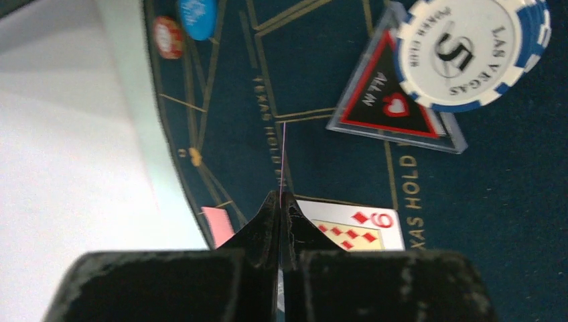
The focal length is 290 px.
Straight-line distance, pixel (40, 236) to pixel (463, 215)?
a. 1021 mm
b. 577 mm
b
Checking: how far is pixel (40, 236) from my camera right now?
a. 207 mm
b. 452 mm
b
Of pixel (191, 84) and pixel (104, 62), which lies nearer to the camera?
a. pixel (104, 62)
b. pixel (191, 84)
b
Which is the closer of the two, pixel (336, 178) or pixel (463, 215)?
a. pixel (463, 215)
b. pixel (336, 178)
a
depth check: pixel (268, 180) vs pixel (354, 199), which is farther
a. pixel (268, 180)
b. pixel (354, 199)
a
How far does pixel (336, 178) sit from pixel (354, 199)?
18 mm
